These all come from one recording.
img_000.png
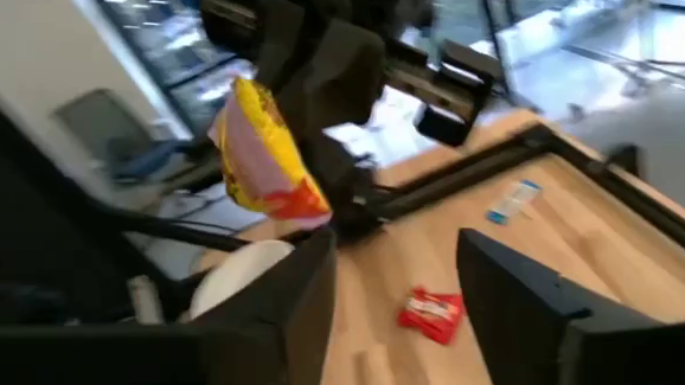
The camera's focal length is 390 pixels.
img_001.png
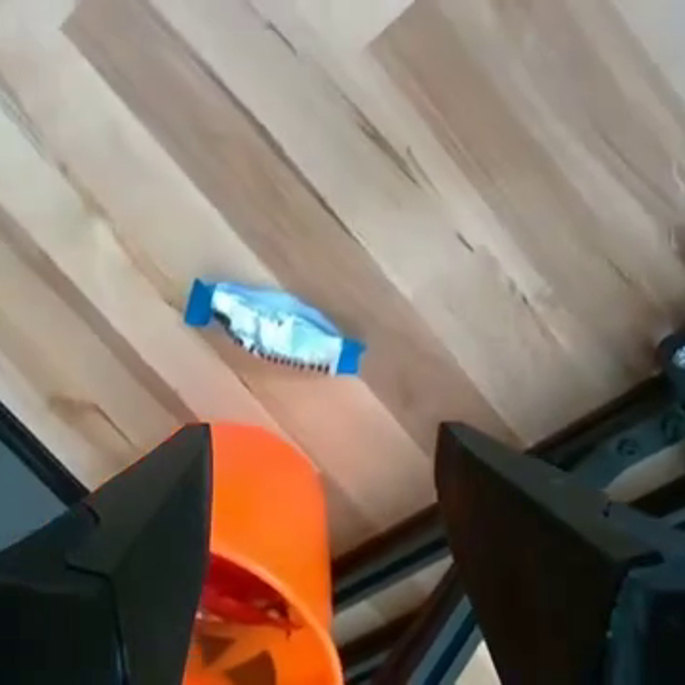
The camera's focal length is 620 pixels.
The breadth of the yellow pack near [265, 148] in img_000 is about 0.031 metres.
